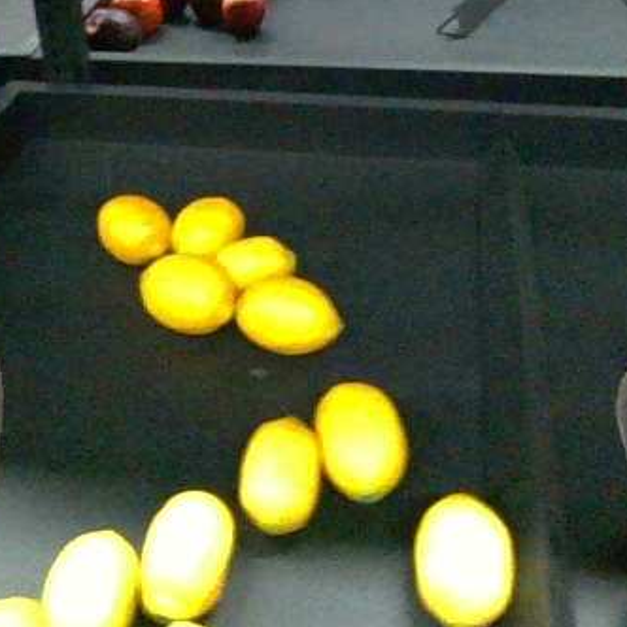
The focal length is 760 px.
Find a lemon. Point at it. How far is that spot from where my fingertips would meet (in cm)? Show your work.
Where the fingertips would meet: at (307, 384), depth ≈ 10.0 cm
Lemon: at (480, 578), depth ≈ 43.8 cm
Ahead = object depth - fingertip depth = 43.8 - 10.0 = 33.8 cm
Right of the fingertips ≈ 12.8 cm
Down from the fingertips ≈ 19.1 cm
Straight-line distance = sqrt(ahead^2 + right^2 + down^2) = sqrt(33.8^2 + 12.8^2 + 19.1^2) = 40.9 cm
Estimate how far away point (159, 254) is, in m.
0.767
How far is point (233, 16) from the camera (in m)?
1.243
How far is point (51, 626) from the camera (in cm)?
43.1
